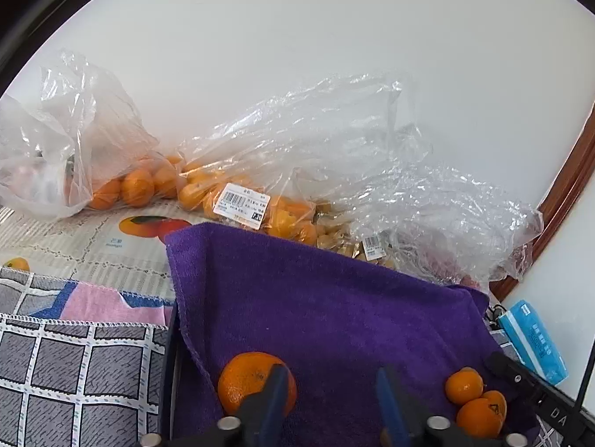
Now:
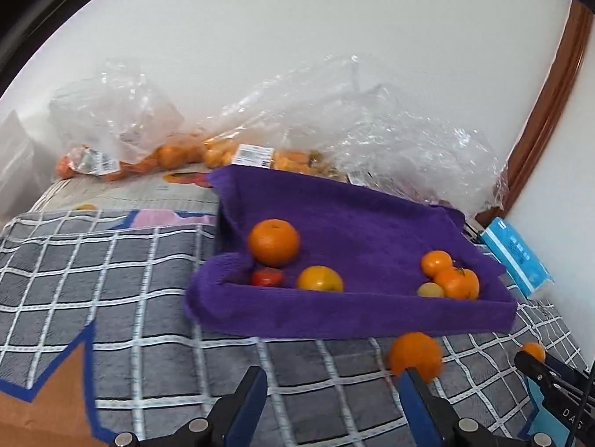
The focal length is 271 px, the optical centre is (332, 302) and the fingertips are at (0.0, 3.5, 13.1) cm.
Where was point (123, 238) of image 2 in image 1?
[49, 339]
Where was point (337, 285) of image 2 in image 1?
out of view
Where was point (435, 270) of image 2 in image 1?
[462, 399]
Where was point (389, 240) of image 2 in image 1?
[407, 347]
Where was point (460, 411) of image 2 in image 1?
out of view
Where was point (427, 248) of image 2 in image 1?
[450, 354]
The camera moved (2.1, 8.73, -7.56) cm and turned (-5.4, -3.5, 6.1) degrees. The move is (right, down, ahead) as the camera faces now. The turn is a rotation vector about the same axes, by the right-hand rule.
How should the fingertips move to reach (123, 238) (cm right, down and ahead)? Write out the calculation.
In image 1: (49, 339)
Lens distortion: too large to triangulate
Depth by eye ≈ 18.2 cm
Right of the camera ≈ -18.5 cm
Down from the camera ≈ -5.7 cm
Offset = (right, down, depth) - fingertips = (-18.5, -5.7, 18.2) - (0.0, 3.5, 13.1) = (-18.5, -9.2, 5.1) cm
If I closed now, would that point be between the fingertips? no
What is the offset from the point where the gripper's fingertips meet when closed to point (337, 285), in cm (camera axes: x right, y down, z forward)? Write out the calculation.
In image 1: out of view, so can't triangulate
Depth by eye ≈ 18.7 cm
Right of the camera = (x - centre x) × depth / focal length = (337 - 332) × 18.7 / 271 = 0.3 cm
Down from the camera = (y - centre y) × depth / focal length = (285 - 302) × 18.7 / 271 = -1.2 cm
Offset = (right, down, depth) - fingertips = (0.3, -1.2, 18.7) - (0.0, 3.5, 13.1) = (0.3, -4.7, 5.6) cm
If I closed now, would that point be between the fingertips? no
